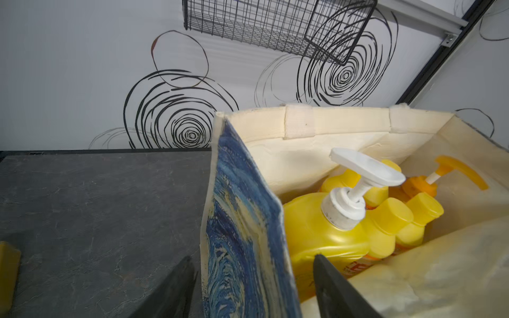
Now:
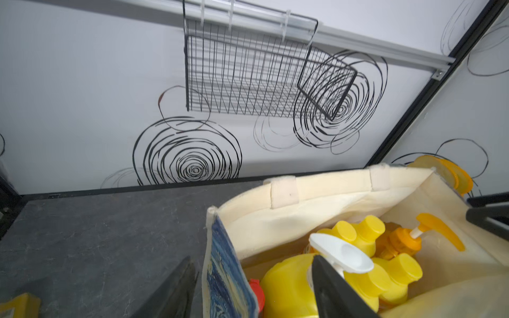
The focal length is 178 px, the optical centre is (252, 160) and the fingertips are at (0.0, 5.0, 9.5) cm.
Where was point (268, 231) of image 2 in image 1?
[281, 166]
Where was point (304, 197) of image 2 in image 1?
[320, 130]
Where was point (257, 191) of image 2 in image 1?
[271, 112]
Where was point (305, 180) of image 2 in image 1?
[322, 110]
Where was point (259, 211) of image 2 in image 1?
[272, 139]
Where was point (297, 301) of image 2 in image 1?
[310, 234]
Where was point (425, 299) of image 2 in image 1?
[442, 240]
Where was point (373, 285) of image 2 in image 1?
[395, 216]
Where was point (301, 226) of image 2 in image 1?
[316, 165]
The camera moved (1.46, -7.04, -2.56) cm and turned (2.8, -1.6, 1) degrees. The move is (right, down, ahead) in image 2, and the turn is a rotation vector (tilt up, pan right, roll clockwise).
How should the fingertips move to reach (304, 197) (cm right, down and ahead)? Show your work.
Same point in image 1: (320, 130)
Lens distortion: small, but non-square pixels can throw off triangulation
Estimated depth ≈ 23.0 cm
Right of the camera ≈ 6.6 cm
Down from the camera ≈ 4.4 cm
Offset = (right, down, depth) − fingertips = (6.6, 4.4, 23.0) − (0.0, 5.0, 9.5) = (6.6, -0.6, 13.5) cm
Would the fingertips close on that exact spot? no
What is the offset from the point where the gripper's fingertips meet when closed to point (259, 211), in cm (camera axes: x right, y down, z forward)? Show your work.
Same point in image 1: (272, 139)
Lens distortion: small, but non-square pixels can throw off triangulation
Estimated depth ≈ 20.8 cm
Right of the camera ≈ 0.8 cm
Down from the camera ≈ 5.5 cm
Offset = (right, down, depth) − fingertips = (0.8, 5.5, 20.8) − (0.0, 5.0, 9.5) = (0.8, 0.5, 11.3) cm
Would the fingertips close on that exact spot? no
